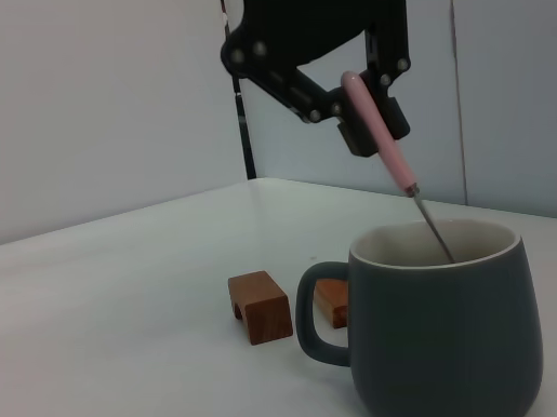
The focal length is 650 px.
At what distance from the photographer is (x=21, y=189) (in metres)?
0.840

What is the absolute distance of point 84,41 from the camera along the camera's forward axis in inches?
33.68

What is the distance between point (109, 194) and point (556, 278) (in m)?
0.612

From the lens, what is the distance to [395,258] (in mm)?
340

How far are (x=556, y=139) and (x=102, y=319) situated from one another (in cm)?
43.1

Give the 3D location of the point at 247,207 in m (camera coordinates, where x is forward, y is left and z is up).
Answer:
(0.841, 0.040, 0.001)

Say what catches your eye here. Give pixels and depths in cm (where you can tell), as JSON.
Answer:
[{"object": "wooden block", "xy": [261, 307], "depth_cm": 42.7}, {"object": "grey cup", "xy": [446, 346], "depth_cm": 28.3}, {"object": "pink spoon", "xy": [380, 137]}]

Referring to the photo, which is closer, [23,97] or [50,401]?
[50,401]

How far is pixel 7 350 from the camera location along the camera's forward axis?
0.486 m

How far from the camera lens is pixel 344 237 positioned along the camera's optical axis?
65.0 cm

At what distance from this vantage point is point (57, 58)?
840mm

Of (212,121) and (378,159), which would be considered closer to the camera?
(378,159)

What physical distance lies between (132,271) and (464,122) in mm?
371

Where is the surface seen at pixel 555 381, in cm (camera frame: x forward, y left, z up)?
(34.0, -14.4, -9.1)

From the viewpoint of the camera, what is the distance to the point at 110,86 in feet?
2.892

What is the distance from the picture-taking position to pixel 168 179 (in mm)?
945

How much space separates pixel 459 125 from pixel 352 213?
15.0 centimetres

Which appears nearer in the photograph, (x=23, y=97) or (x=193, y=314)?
(x=193, y=314)
